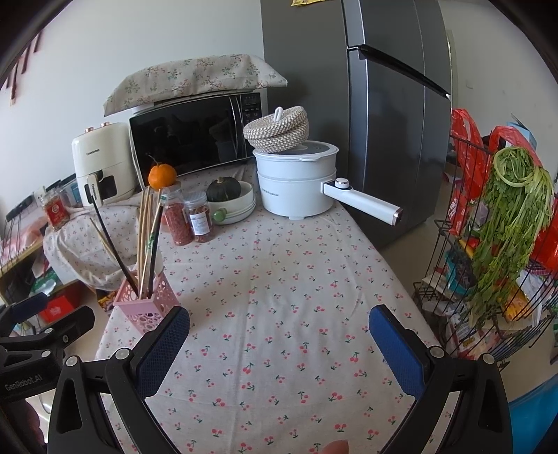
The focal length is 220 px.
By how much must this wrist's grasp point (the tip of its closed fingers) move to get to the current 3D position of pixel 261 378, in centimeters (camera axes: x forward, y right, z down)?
(12.1, -2.7, 14.2)

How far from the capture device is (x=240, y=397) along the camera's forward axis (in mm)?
226

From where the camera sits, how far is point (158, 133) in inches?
20.26

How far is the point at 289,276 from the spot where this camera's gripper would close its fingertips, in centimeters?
28.6

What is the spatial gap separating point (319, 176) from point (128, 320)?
0.534 metres

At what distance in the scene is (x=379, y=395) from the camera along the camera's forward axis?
0.204m

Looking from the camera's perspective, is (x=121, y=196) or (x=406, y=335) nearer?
(x=406, y=335)

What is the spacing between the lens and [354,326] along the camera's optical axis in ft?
1.005

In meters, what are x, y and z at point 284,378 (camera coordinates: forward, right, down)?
(0.249, 0.005, 0.177)

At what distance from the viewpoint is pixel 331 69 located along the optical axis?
501mm

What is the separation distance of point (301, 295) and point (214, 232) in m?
0.307

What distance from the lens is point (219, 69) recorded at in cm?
47.7

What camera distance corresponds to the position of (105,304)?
0.585 metres

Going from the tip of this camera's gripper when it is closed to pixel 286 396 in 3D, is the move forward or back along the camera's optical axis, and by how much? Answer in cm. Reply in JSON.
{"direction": "forward", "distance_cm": 9.6}

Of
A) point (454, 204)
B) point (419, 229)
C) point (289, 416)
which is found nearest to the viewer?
point (289, 416)

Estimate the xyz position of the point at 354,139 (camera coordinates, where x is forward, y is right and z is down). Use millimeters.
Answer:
(572, 225, -325)

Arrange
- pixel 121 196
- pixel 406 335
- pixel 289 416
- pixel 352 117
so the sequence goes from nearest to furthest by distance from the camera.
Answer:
1. pixel 406 335
2. pixel 289 416
3. pixel 352 117
4. pixel 121 196

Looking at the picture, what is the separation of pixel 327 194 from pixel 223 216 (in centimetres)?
26.2

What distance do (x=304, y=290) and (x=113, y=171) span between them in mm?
706

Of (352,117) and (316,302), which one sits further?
(352,117)

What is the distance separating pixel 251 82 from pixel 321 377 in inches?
30.59

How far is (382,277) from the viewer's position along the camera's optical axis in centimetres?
38.4

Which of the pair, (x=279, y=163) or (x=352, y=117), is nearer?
(x=279, y=163)

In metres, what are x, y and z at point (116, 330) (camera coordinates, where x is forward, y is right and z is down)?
(0.301, -0.316, 0.162)

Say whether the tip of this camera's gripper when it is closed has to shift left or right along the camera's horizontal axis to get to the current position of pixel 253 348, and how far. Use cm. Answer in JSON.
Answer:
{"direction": "left", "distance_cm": 4.2}

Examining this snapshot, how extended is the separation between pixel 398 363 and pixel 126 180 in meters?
0.840

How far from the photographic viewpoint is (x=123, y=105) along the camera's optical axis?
37.4 centimetres
